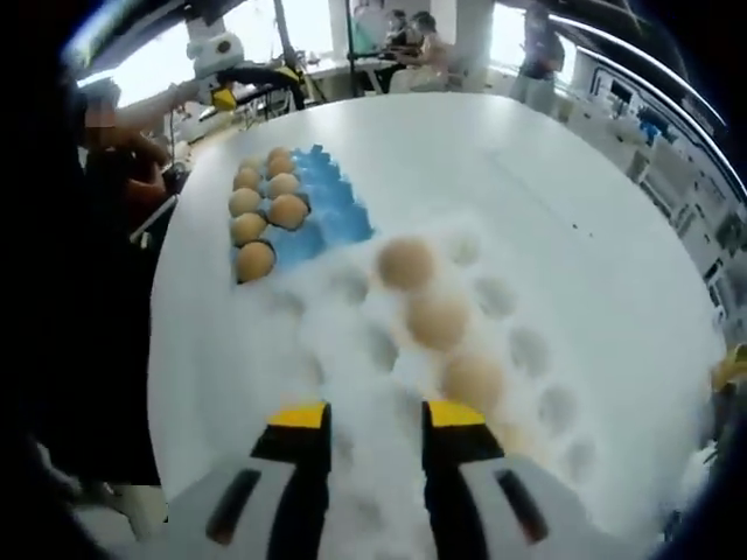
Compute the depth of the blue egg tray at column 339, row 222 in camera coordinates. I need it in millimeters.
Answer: 225 millimeters
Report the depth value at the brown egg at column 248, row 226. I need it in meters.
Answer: 0.20 meters
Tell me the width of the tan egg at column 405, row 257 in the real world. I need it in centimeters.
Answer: 4 centimeters
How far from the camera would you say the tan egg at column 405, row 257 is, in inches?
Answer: 7 inches
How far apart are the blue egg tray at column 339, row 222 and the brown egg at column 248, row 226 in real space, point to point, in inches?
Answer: 3 inches
